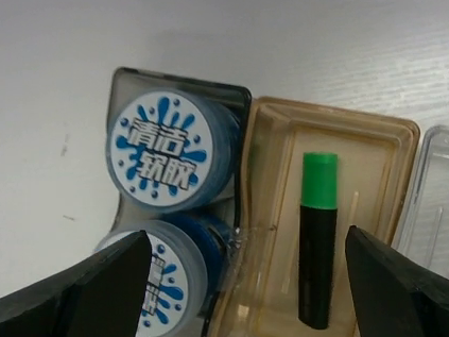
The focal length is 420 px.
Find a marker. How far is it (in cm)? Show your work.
Pixel: (320, 165)
Edge pixels: (311, 326), (322, 152)
Span in pixels = √((322 - 311)² + (326 - 152)²) = 174 px
Physical span ≈ 10.6 cm
Distance = focal length · physical span / span in pixels = 420 · 10.6 / 174 = 25.6 cm
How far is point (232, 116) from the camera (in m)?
0.208
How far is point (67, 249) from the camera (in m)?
0.318
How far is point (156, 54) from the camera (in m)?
0.288
